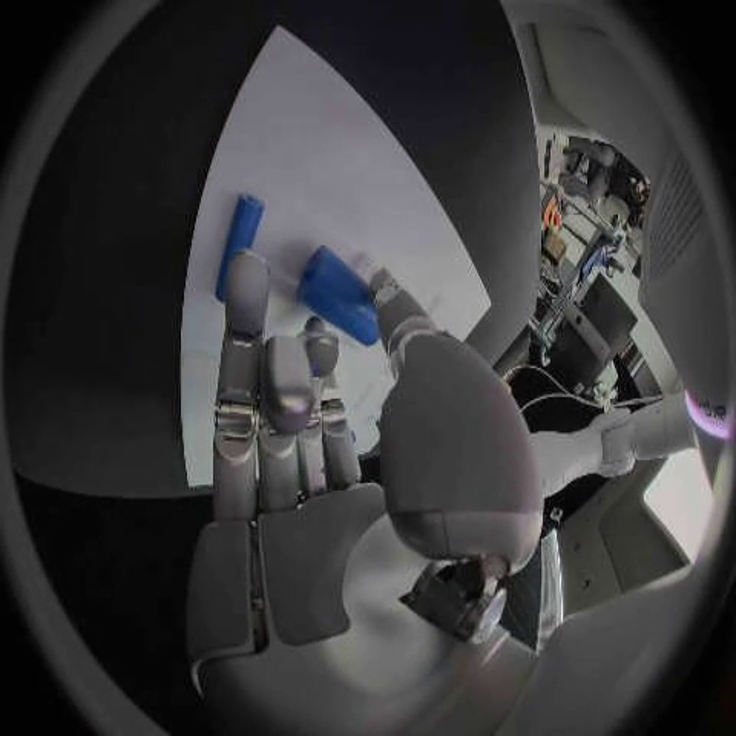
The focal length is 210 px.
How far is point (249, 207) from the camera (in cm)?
8.1
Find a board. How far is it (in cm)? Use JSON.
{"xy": [307, 170], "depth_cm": 9.3}
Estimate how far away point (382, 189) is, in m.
0.119
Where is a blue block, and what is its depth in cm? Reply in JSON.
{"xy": [341, 295], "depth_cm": 11.6}
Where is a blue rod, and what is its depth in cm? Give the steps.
Pixel: (238, 241)
Edge pixels: (219, 299), (253, 196)
Span in pixels = √((253 − 219)² + (299 − 196)²) = 108 px
Actual span ≈ 4.8 cm
Distance from the camera = focal length × actual span ÷ span in pixels = 210 × 4.8 ÷ 108 = 9.3 cm
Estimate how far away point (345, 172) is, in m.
0.102
